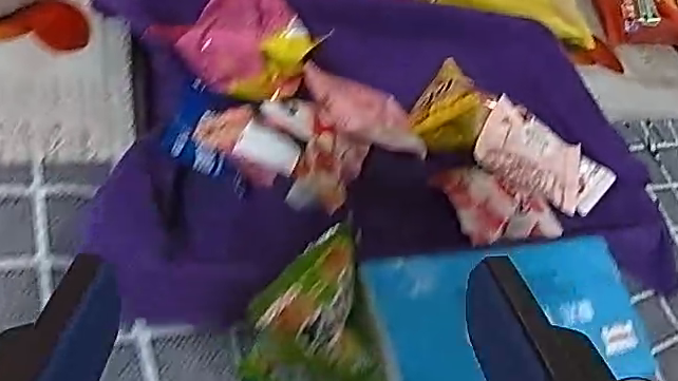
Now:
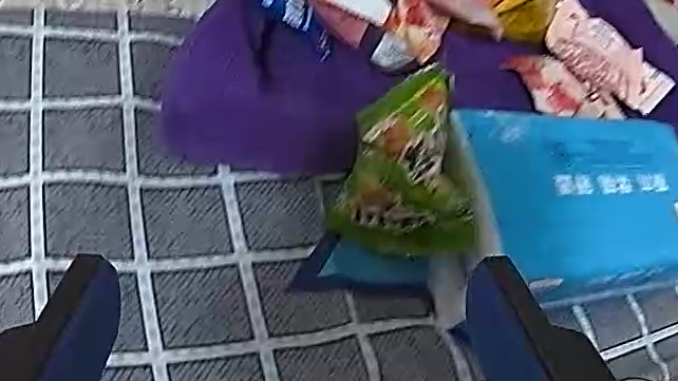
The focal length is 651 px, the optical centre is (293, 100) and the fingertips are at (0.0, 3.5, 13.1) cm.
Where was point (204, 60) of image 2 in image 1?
[113, 222]
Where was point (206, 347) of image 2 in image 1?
out of view
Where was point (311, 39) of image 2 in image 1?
[224, 182]
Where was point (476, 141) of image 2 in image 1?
[383, 299]
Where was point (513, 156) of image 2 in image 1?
[421, 312]
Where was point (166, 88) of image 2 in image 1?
[80, 247]
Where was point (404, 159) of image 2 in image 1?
[302, 335]
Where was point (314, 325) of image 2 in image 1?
out of view
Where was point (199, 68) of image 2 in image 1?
[109, 230]
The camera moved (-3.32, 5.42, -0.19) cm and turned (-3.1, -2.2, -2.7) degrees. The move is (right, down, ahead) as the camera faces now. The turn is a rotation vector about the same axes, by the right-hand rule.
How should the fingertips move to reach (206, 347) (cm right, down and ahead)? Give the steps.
In image 1: out of view, so can't triangulate
Depth by eye ≈ 24.1 cm
Right of the camera ≈ -3.4 cm
Down from the camera ≈ 9.7 cm
Offset = (right, down, depth) - fingertips = (-3.4, 9.7, 24.1) - (0.0, 3.5, 13.1) = (-3.4, 6.2, 11.0) cm
Between the fingers? no
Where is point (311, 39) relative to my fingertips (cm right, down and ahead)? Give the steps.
In image 1: (224, 182)
Lens distortion: small
Without the rotation = (224, 182) rotated by (3.1, 2.2, 2.7) degrees = (247, 143)
Disparity in y = 143 - 39 = 104 px
Pixels from centre = 143 - 100 = 43 px
Depth = (focal length * move down - pixels from centre * move ahead) / disparity = (651 * 5.42 - 43 * (-0.19)) / 104 = (3528.42 - (-8.17)) / 104 = 3536.59 / 104 = 34.0 cm
Right of the camera = (x - centre x) * depth / focal length = (311 - 293) * 34.0 / 651 = 0.9 cm
Down from the camera = (y - centre y) * depth / focal length = (39 - 100) * 34.0 / 651 = -3.2 cm
Offset = (right, down, depth) - fingertips = (0.9, -3.2, 34.0) - (0.0, 3.5, 13.1) = (0.9, -6.7, 20.9) cm
Between the fingers? no
